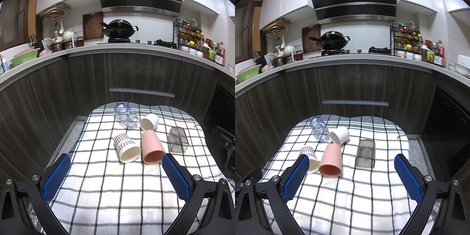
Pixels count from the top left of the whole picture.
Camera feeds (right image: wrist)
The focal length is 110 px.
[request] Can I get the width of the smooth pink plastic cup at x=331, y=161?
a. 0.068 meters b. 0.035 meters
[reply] a.
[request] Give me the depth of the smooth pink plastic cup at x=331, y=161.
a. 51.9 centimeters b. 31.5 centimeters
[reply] b.
